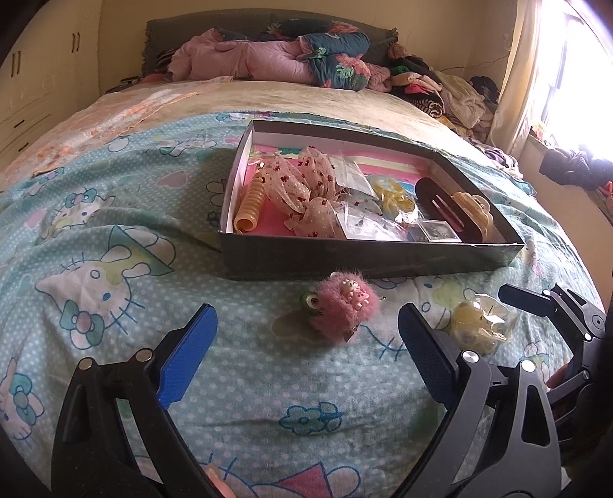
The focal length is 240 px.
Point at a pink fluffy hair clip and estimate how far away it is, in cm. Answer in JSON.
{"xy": [343, 301], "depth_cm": 11.5}
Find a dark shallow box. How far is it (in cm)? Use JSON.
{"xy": [249, 256], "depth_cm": 13.5}
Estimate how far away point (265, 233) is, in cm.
18.0
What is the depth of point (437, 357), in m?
0.069
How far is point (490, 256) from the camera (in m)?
0.172
